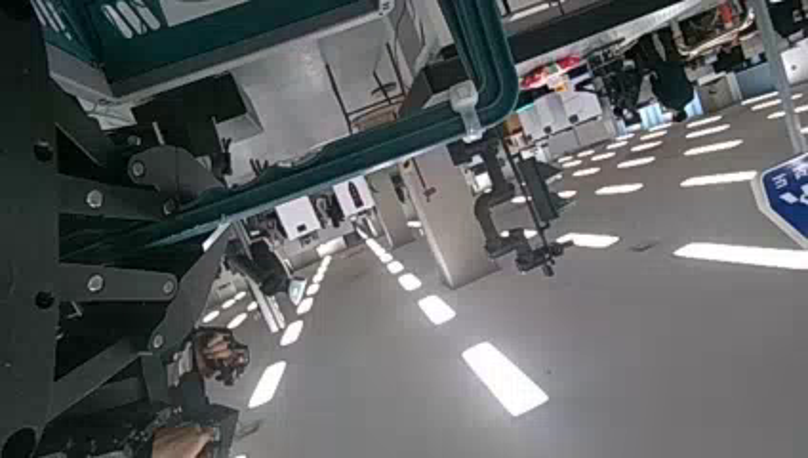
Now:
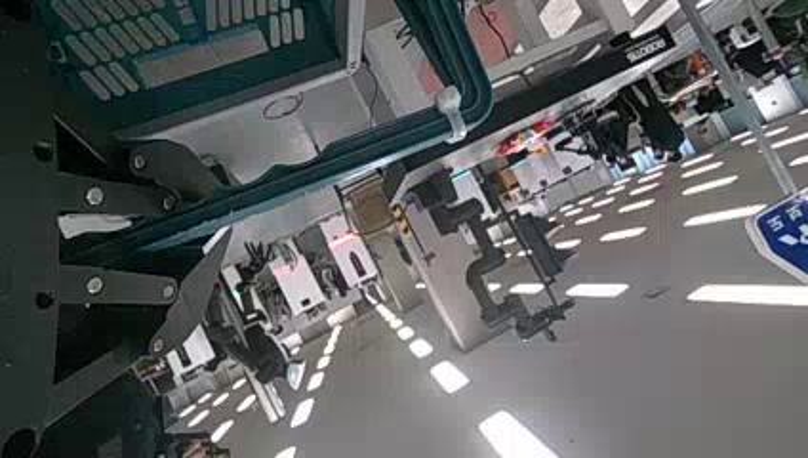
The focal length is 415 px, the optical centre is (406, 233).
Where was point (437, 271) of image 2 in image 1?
[434, 209]
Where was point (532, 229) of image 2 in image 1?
[534, 174]
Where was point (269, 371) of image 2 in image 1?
[273, 285]
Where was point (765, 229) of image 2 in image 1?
[769, 186]
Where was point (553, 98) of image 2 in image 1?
[582, 33]
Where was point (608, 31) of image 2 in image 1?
out of view
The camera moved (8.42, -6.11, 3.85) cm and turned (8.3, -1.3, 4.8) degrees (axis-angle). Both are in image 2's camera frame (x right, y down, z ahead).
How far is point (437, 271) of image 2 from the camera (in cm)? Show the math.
In image 1: (434, 209)
Lens distortion: small
Corrected for the turn = (434, 209) rotated by (-8.3, 1.3, -4.8) degrees = (444, 267)
Disparity in x = 444 - 437 = 7 px, too small to triangulate
Estimated depth ≈ 549.6 cm
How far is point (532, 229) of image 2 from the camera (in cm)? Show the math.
In image 1: (534, 174)
Lens distortion: small
Corrected for the turn = (534, 174) rotated by (-8.3, 1.3, -4.8) degrees = (540, 223)
Disparity in x = 540 - 532 = 8 px, too small to triangulate
Estimated depth ≈ 425.1 cm
